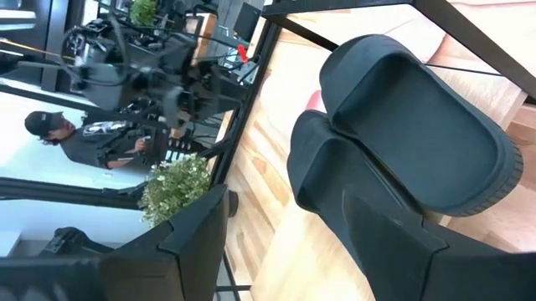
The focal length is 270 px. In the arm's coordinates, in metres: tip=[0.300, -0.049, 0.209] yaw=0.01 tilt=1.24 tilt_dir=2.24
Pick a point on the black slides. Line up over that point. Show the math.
Black slides: at (411, 109)
Where the gripper would land: (532, 240)
Gap right in the picture ≈ -0.016 m
Gap up in the picture ≈ 0.102 m
Picture right, in the arm's axes = (cos(yaw), sin(yaw)) = (cos(0.01), sin(0.01)) = (1.000, 0.010)
Picture up, in the arm's axes = (-sin(yaw), cos(yaw)) = (-0.010, 1.000)
Move = gap right * picture right + gap up * picture up = -0.016 * (1.000, 0.010) + 0.102 * (-0.010, 1.000) = (-0.017, 0.102) m
Target = tip + move = (0.300, -0.049) + (-0.017, 0.102) = (0.283, 0.053) m
Distance to move = sqrt((-0.017)^2 + 0.102^2) = 0.103 m
Lined up before moving (within 0.02 m)? 0.103 >= 0.02, so no
